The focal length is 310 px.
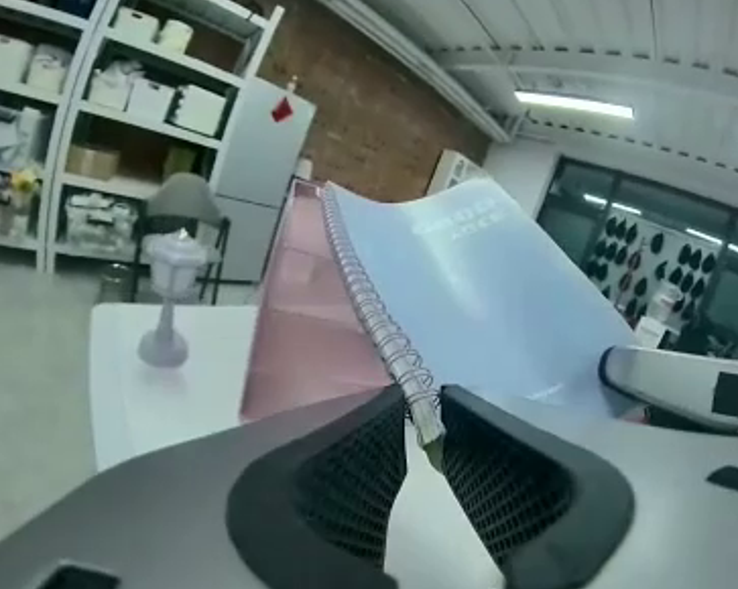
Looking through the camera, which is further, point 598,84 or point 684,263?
point 684,263

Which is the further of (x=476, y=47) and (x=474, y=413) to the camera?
(x=476, y=47)

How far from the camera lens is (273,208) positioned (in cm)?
224.8

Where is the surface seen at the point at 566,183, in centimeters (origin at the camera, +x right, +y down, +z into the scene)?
(278.0, -150.5, 357.8)

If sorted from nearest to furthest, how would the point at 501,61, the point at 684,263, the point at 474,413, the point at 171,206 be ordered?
1. the point at 474,413
2. the point at 171,206
3. the point at 501,61
4. the point at 684,263

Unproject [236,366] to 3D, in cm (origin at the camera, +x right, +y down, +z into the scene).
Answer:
(-21.0, 11.8, 48.9)

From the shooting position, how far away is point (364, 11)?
1902 millimetres

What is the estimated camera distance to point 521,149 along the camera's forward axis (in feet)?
12.51

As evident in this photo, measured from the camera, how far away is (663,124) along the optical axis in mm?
1923

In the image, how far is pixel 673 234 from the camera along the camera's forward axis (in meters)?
2.65

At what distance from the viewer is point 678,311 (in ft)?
8.70

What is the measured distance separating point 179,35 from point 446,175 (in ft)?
10.24

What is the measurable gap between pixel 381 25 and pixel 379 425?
3046 millimetres

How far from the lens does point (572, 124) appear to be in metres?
3.05

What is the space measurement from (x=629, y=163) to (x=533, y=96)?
1.90m

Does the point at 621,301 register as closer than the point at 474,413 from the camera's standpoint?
No

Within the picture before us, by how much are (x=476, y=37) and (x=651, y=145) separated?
8.320 feet

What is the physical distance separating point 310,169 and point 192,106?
1.22 metres

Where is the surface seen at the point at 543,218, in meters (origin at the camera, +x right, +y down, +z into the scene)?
(2.500, -1.039, 3.848)

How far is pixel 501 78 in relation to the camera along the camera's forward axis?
2.70 m

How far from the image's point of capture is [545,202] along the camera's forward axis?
3.81 m

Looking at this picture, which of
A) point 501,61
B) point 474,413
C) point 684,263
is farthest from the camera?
point 684,263

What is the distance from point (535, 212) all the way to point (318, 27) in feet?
11.60
